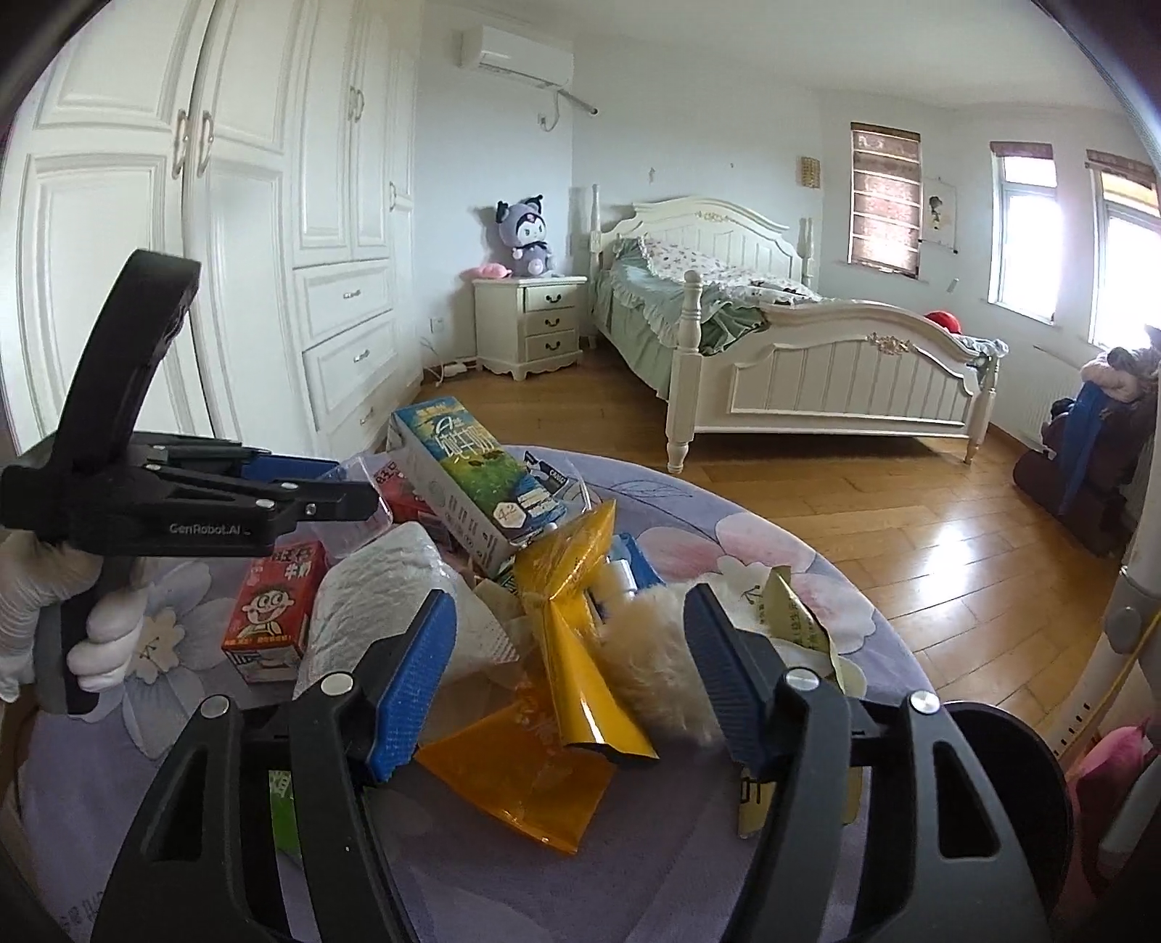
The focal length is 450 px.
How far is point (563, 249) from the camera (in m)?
2.981
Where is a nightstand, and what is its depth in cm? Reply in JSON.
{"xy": [526, 319], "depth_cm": 246.5}
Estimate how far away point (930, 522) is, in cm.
127.1
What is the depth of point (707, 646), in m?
0.099
